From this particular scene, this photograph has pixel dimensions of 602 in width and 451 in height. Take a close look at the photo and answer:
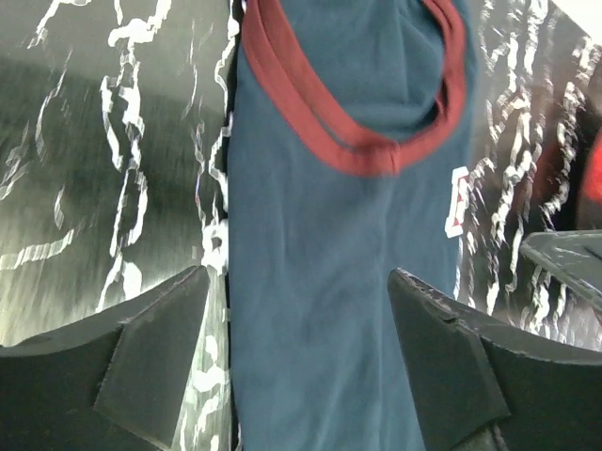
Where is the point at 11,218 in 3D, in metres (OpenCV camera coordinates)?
(-0.138, -0.005, 0.173)

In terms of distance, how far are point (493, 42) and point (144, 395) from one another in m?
0.421

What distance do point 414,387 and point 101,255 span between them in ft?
0.550

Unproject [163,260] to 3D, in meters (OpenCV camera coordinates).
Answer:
(-0.081, 0.018, 0.212)

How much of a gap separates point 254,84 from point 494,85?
27.5cm

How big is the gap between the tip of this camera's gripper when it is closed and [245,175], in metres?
0.100

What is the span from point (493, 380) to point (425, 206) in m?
0.277

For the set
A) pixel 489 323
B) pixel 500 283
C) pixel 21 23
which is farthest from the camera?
pixel 500 283

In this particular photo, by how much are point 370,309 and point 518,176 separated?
25.2cm

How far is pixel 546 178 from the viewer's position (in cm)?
44.5

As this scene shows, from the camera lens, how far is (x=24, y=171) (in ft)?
0.569

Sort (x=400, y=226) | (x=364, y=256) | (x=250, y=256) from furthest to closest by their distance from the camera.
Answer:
(x=400, y=226) → (x=364, y=256) → (x=250, y=256)

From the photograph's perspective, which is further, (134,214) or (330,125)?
(330,125)

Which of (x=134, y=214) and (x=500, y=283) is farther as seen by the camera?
(x=500, y=283)

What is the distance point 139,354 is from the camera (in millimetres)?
86

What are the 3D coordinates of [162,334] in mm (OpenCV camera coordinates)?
(-38, 29, 99)

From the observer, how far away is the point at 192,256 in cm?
22.2

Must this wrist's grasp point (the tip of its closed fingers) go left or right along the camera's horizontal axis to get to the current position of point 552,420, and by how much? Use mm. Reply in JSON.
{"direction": "right", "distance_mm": 41}

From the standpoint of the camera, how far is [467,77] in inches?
12.52

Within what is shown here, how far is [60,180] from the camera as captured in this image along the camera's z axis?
182mm

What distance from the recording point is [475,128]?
0.361m

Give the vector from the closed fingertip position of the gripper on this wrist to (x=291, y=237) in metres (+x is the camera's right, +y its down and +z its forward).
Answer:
(-0.006, -0.014, 0.103)

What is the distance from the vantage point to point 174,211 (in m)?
0.213

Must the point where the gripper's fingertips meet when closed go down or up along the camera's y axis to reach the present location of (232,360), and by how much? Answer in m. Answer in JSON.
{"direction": "down", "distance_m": 0.067}

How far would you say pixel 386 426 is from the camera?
33.2 cm

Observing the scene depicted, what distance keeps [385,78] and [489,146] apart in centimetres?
17.2
